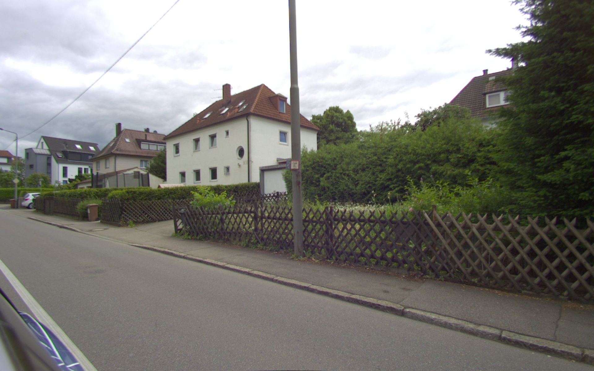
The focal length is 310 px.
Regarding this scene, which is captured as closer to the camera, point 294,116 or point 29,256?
point 294,116

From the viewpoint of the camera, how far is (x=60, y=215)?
20.7 metres

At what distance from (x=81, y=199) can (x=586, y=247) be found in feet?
71.9

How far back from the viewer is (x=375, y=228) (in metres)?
6.60

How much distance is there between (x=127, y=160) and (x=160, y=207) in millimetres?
32854

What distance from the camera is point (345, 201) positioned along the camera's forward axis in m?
10.6

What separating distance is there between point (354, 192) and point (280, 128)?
54.6 feet

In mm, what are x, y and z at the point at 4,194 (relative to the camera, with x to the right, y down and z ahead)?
(-46586, 1636, 49912)

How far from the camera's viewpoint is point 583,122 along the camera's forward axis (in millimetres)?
4206

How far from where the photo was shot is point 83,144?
7523cm

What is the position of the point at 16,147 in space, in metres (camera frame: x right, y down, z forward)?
(-29.25, -3.81, 32.76)

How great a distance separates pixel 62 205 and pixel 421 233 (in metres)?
23.0

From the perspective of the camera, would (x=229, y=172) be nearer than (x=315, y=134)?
Yes

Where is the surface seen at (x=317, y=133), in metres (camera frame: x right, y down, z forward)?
(2.39, -4.84, 29.86)

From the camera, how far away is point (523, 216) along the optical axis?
4.25 meters

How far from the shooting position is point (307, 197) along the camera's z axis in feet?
38.2

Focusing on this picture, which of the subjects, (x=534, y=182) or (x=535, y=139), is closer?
(x=534, y=182)

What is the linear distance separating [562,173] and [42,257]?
1024 cm

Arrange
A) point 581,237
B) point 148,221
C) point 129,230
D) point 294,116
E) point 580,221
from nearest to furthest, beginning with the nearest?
point 580,221 < point 581,237 < point 294,116 < point 129,230 < point 148,221

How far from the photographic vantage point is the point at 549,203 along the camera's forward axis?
4.13 meters

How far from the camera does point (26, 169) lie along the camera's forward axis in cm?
6463

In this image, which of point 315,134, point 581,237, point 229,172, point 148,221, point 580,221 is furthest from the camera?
point 315,134

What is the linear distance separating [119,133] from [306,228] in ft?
158
